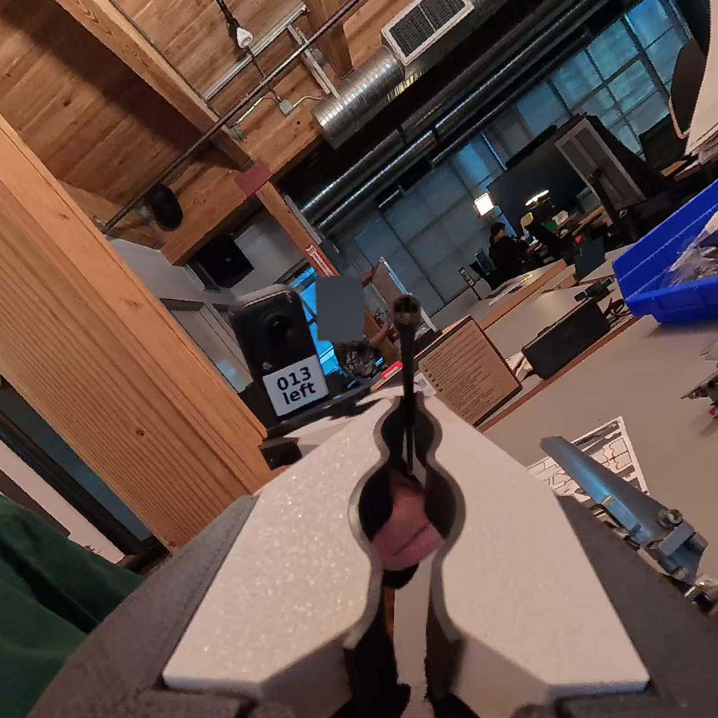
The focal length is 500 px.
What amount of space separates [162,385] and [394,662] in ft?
1.593

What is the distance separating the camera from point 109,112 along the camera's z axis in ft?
14.011

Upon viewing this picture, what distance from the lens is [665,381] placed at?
19.01 inches

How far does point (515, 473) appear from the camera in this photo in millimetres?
95

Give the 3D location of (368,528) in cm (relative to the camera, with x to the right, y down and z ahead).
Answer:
(0.2, 3.6, 9.8)

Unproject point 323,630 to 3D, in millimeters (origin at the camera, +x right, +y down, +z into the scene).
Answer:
(-5, 38, 64)

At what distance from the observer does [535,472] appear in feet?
1.632

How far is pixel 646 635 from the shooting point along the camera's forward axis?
0.196 ft

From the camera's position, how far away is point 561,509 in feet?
0.279

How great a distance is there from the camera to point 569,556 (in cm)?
7.4

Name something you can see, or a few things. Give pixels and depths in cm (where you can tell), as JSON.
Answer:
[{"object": "grey winged sub-assembly", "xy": [626, 503], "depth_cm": 24.3}, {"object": "thin black lego axle", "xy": [406, 360], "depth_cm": 13.5}, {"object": "printed sheet", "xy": [597, 448]}]

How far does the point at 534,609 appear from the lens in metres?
0.065
